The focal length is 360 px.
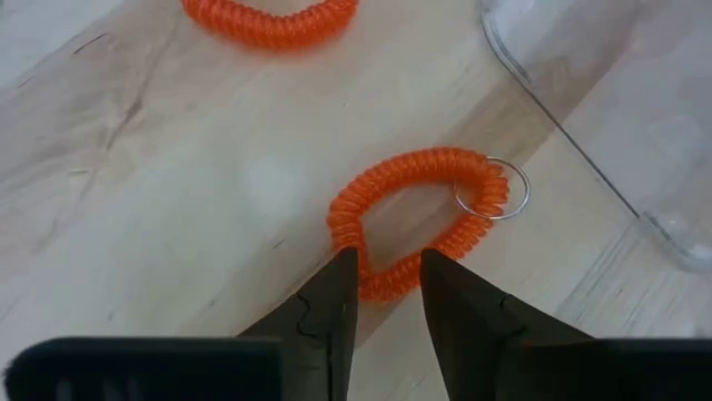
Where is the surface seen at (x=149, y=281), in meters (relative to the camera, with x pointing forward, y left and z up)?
(0.100, 0.058, -0.022)

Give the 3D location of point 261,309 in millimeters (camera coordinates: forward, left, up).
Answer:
(104, 28, -30)

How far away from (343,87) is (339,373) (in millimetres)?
82

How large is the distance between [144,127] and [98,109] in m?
0.01

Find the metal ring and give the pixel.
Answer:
(527,194)

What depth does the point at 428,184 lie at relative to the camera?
0.379 feet

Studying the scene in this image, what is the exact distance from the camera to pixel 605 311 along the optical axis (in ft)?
0.40

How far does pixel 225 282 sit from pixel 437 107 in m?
0.09

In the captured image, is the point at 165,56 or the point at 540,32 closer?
the point at 165,56

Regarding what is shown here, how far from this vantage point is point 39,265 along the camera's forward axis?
9.6 centimetres

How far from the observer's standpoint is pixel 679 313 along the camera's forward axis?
12.7 centimetres

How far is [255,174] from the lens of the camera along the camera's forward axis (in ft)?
0.35

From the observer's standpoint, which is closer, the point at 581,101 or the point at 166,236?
the point at 166,236

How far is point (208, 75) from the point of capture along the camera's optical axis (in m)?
0.11

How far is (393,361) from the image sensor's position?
109 mm

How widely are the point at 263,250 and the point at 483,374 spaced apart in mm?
67

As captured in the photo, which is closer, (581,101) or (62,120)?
(62,120)

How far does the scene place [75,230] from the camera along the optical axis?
98mm
